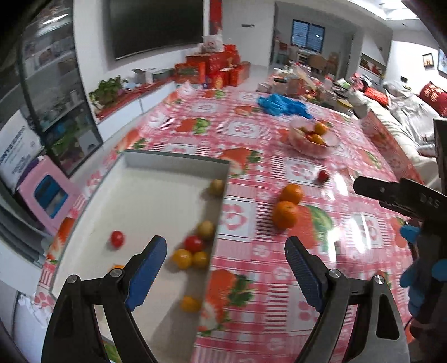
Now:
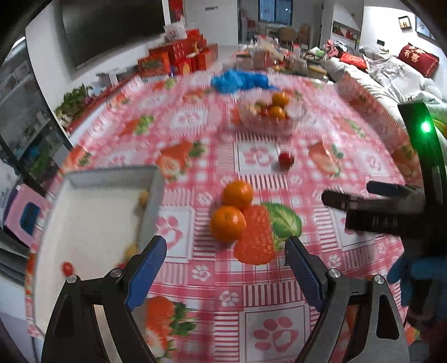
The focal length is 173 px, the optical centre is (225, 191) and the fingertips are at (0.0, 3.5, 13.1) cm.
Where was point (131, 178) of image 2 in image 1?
[201, 168]
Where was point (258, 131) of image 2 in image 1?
[301, 151]
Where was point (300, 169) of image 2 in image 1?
[332, 186]
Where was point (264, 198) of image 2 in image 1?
[306, 202]
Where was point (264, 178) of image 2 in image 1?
[306, 188]
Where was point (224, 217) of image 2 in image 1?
[286, 208]
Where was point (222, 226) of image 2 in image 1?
[285, 215]
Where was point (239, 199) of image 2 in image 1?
[294, 197]
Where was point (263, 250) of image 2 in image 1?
[308, 239]
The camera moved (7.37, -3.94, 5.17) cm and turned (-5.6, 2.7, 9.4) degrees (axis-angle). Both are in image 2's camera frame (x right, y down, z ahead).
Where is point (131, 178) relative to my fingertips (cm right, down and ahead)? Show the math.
Same point in image 1: (201, 168)
Lens distortion: too large to triangulate
Depth ~ 22.9 cm
Right of the camera ~ -13.9 cm
Down from the camera ~ -1.8 cm
Offset = (right, down, depth) - fingertips = (-13.9, -1.8, 22.9) - (0.0, 3.5, 13.1) = (-13.9, -5.3, 9.8) cm
Would the fingertips close on that exact spot? no
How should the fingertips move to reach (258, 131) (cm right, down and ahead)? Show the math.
Same point in image 1: (301, 151)
Lens distortion: too large to triangulate
Depth ~ 28.5 cm
Right of the camera ~ 5.8 cm
Down from the camera ~ -10.4 cm
Offset = (right, down, depth) - fingertips = (5.8, -10.4, 28.5) - (0.0, 3.5, 13.1) = (5.8, -13.9, 15.4) cm
Would the fingertips close on that exact spot? no
